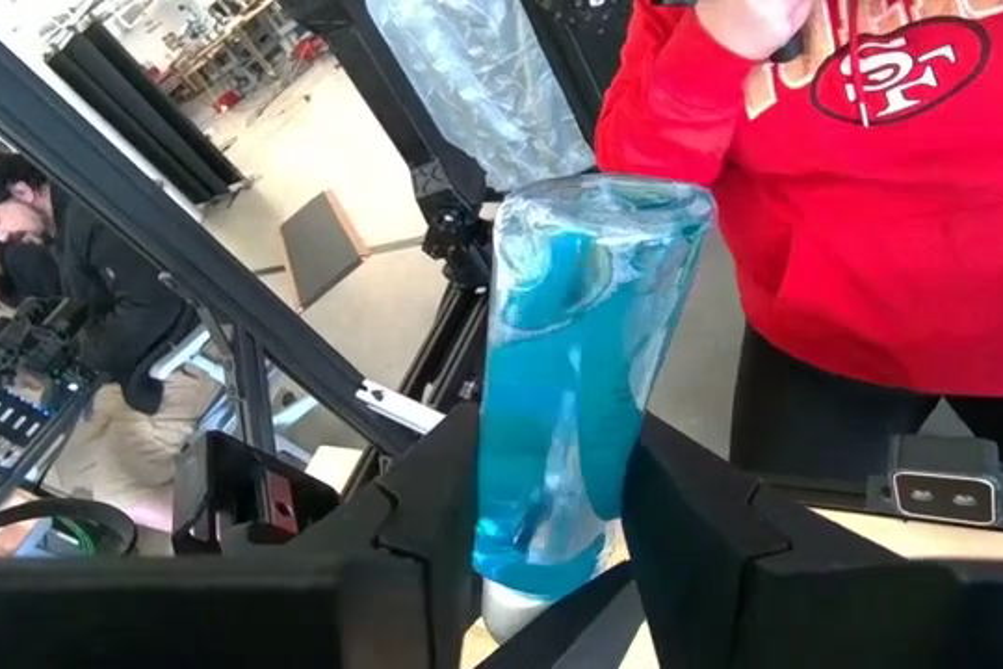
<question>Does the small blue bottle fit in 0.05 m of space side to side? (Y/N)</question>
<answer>Y.</answer>
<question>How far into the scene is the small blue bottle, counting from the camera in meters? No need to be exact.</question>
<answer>0.08 m.</answer>
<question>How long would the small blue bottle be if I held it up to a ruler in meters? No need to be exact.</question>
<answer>0.07 m.</answer>
